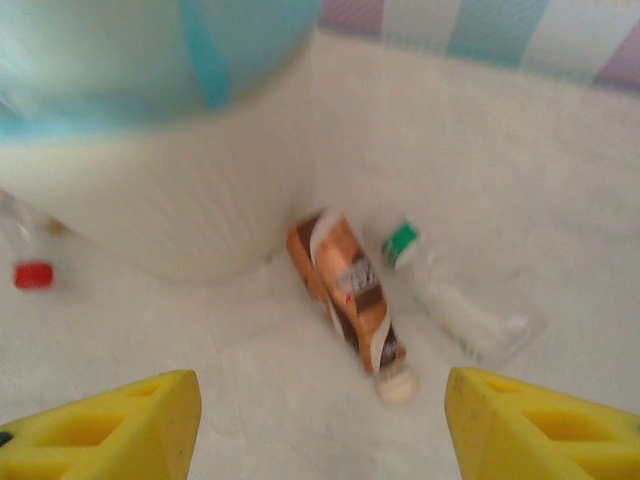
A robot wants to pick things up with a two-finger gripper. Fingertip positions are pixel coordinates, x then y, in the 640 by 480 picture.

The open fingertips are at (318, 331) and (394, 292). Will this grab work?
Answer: Yes

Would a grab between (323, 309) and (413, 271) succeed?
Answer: No

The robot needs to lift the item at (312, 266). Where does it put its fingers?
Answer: [[317, 329], [394, 288]]

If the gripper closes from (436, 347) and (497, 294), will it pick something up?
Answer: Yes

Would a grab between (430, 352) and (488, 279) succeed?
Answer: Yes

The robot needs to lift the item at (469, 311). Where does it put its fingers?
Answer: [[407, 313], [456, 262]]

